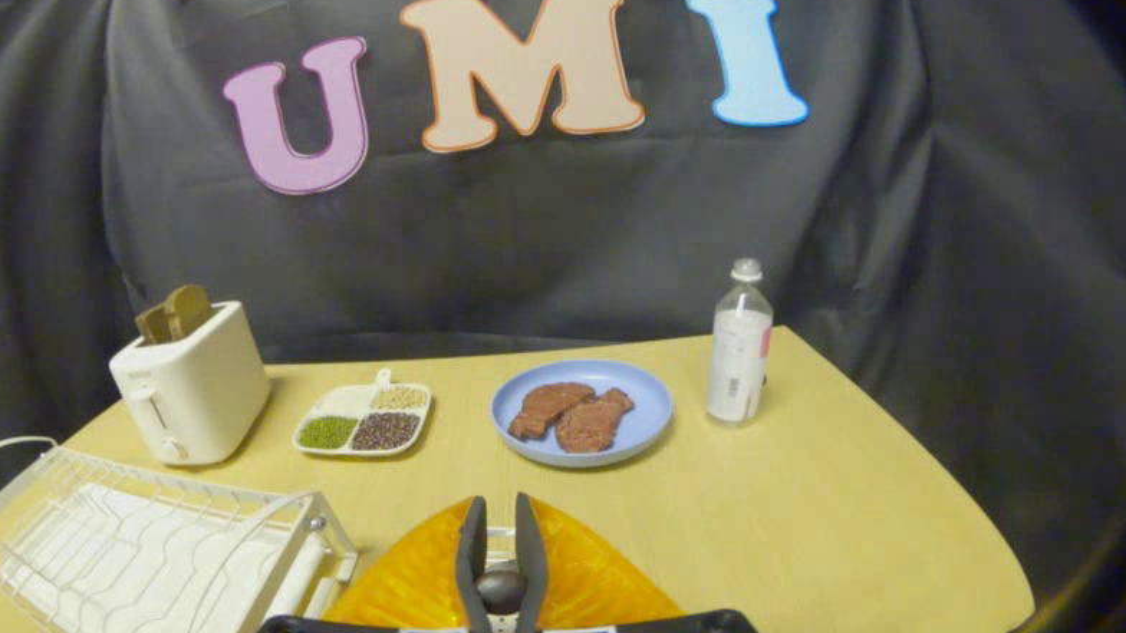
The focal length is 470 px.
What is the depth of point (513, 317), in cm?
81.3
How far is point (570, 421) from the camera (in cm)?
49.2
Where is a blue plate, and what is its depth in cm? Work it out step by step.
Pixel: (599, 373)
Edges: (491, 413), (671, 413)
Size in the image = 671 − 491 = 180 px
Physical size ≈ 20.2 cm
Distance = focal length × physical size ÷ size in the image = 470 × 20.2 ÷ 180 = 52.7 cm
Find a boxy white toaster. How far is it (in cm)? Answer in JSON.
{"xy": [190, 381], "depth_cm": 44.9}
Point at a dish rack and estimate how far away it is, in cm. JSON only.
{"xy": [145, 563], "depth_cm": 28.5}
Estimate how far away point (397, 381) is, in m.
0.65
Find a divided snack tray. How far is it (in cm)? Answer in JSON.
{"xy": [343, 402], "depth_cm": 58.8}
